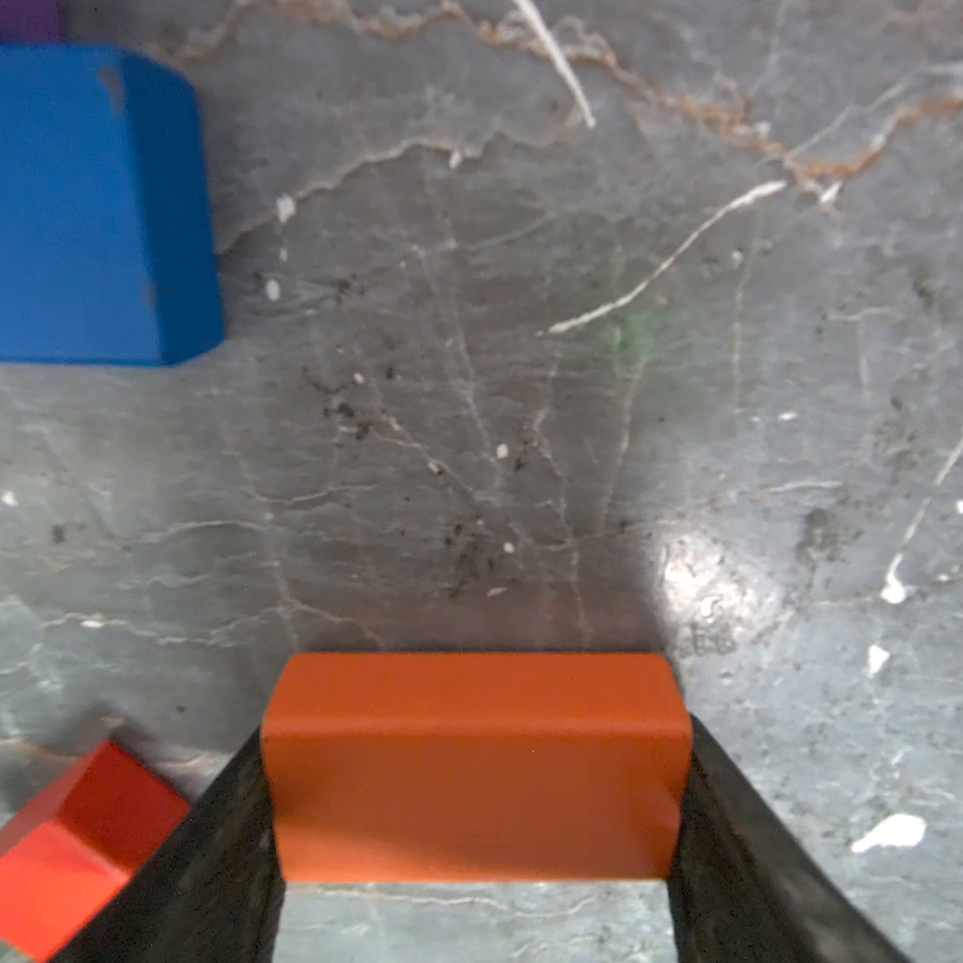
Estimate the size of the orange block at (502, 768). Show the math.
Real size ≈ 6.0 cm
Edge pixels: (265, 768), (688, 768)
Size in pixels = 688 - 265 = 423 px
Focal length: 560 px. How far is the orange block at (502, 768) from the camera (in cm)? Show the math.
Distance from the camera = focal length · real size / size in pixels = 560 · 6.0 / 423 = 7.9 cm
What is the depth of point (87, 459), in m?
0.08
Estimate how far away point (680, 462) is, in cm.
8.1
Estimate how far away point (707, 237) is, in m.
0.07
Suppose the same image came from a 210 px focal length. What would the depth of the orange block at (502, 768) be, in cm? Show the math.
Distance from the camera = focal length · real size / size in pixels = 210 · 6.0 / 423 = 3.0 cm
